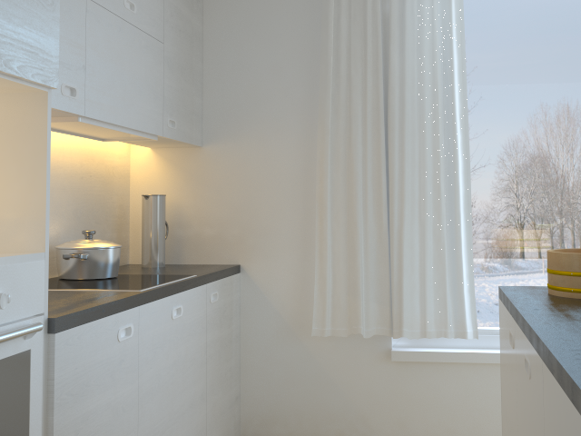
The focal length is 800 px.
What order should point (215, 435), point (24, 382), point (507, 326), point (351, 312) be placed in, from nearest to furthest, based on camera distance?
point (24, 382)
point (507, 326)
point (215, 435)
point (351, 312)

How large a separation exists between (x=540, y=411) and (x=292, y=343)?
237 cm

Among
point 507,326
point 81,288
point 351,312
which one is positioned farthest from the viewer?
point 351,312

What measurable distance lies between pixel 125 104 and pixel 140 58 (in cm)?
26

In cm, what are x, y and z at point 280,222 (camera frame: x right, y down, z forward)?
(-5, 2, 407)

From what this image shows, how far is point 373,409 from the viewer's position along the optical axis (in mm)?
3991

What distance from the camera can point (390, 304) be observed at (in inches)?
153

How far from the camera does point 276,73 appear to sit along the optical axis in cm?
406

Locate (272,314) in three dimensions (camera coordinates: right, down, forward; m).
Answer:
(-0.09, 0.48, 4.08)

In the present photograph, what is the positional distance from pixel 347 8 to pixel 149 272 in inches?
63.2

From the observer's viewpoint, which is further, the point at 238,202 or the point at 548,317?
the point at 238,202

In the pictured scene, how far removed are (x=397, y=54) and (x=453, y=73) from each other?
287 millimetres

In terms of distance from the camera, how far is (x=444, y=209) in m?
3.82

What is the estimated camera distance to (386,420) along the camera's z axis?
398 centimetres

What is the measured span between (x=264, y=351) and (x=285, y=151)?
3.31ft

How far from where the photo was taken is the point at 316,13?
13.2 feet

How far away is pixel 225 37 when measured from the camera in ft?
13.5

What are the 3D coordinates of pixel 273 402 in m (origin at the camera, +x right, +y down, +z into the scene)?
(-0.08, 0.91, 4.08)

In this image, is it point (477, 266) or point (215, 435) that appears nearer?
point (215, 435)

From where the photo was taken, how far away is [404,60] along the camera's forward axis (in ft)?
12.6

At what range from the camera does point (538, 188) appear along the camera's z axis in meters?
3.92

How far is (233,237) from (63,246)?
1068 mm

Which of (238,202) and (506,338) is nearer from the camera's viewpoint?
(506,338)
